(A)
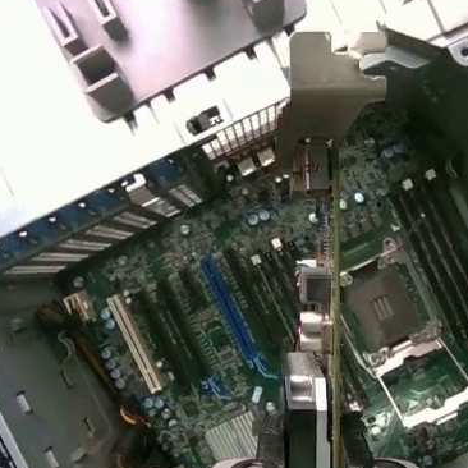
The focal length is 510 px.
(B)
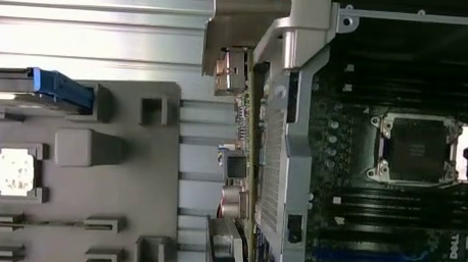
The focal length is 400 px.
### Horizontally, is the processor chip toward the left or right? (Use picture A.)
right

